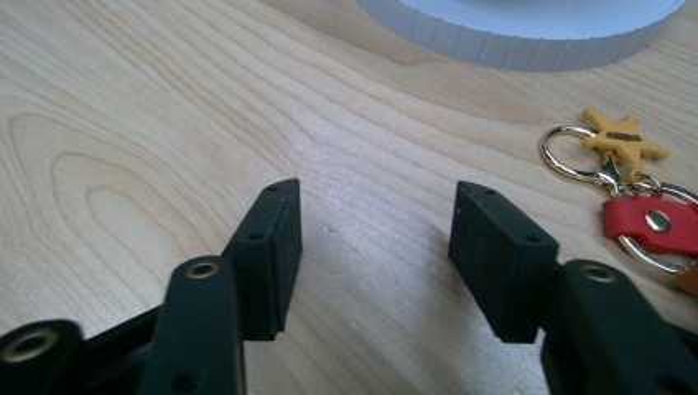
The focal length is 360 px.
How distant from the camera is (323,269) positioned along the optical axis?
106mm

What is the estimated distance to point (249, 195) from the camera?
4.64 inches

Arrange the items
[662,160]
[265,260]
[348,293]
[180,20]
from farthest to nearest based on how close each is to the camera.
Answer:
[180,20]
[662,160]
[348,293]
[265,260]

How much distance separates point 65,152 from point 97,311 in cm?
6.3

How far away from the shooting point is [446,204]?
0.117 meters

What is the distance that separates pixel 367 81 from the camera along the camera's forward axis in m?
0.145

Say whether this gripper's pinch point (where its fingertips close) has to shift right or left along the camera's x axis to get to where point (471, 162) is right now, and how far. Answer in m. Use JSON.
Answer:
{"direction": "right", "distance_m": 0.034}

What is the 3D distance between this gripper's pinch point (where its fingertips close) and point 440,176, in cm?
2.8

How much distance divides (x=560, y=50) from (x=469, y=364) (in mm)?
123

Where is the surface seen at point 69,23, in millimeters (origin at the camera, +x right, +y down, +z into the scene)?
(-127, -79, 162)

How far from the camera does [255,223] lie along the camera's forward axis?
74 mm

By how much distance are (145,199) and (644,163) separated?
0.172 meters

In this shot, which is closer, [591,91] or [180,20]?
[591,91]

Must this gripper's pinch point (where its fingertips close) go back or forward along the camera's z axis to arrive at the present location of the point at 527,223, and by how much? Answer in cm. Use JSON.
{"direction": "back", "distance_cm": 3.9}

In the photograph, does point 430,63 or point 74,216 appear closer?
point 74,216

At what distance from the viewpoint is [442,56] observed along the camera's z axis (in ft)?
0.499

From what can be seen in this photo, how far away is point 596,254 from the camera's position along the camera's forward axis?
0.357 feet

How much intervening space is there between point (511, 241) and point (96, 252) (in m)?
0.115

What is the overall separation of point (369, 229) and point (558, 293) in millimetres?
58

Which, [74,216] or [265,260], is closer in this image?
[265,260]

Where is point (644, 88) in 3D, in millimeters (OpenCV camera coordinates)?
(120, -44, 144)

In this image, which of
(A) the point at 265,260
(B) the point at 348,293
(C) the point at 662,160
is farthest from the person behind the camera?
(C) the point at 662,160

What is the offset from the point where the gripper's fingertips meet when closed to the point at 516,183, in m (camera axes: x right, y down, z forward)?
(0.048, -0.011, 0.008)

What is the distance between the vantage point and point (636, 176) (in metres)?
0.117

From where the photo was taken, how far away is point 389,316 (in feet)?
0.325

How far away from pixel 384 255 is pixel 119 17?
0.540 ft

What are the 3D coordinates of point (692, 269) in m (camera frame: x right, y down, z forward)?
(0.095, 0.020, 0.098)
